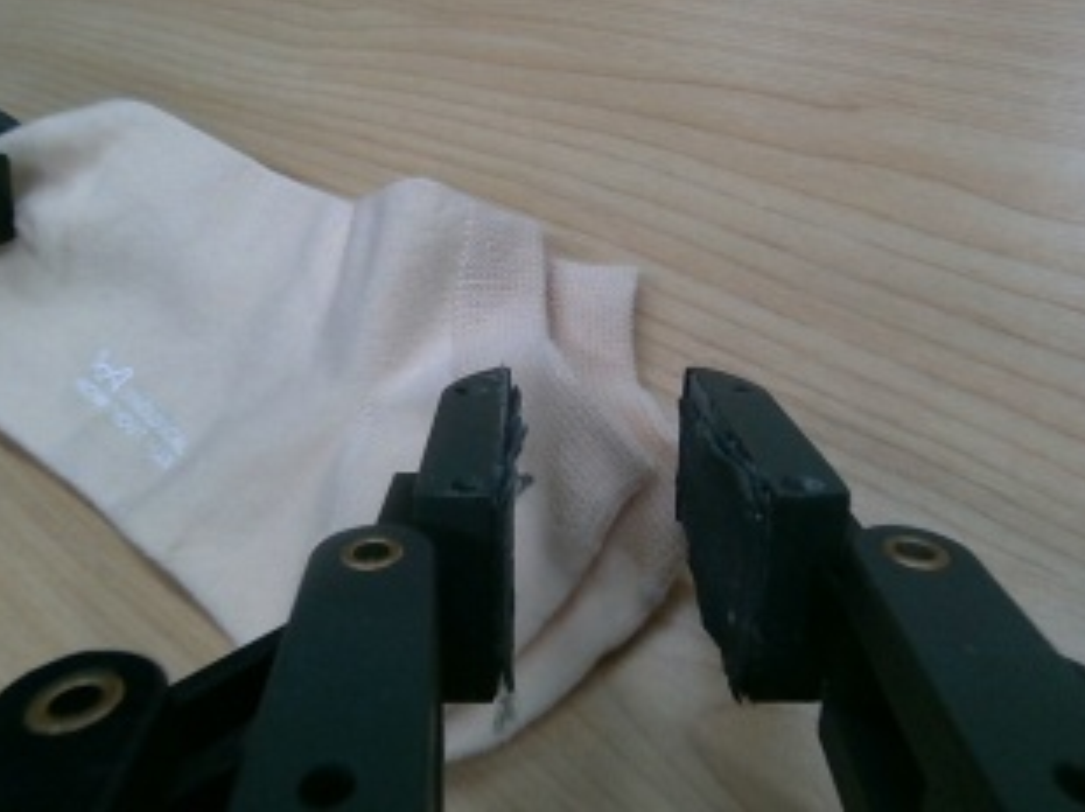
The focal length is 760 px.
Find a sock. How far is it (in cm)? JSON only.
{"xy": [253, 376], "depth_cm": 15.1}
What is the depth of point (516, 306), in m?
0.128
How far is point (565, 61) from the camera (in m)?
0.198
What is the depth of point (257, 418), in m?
0.141
